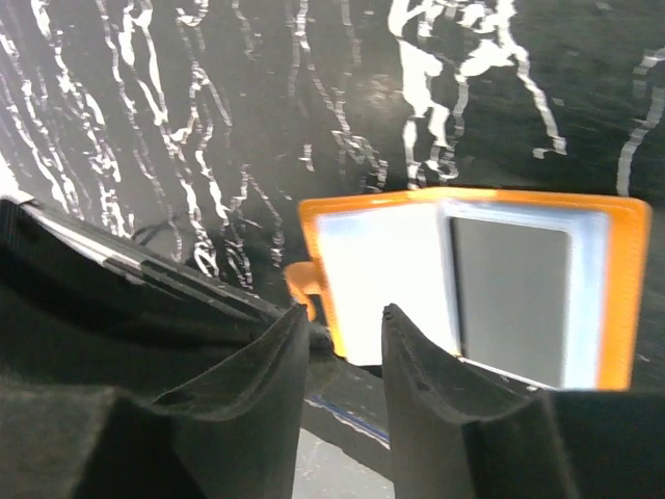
Would you say the surface at column 623, row 374 is behind the surface at column 241, row 412, depth-wise, from the camera's view? Reply YES or NO.
=> YES.
For this photo, is the surface at column 439, row 207 or the surface at column 82, row 151 closer to the camera?
=> surface at column 439, row 207
From the camera, how far is the surface at column 169, row 278? Answer in cm. Digits only.
=> 45.5
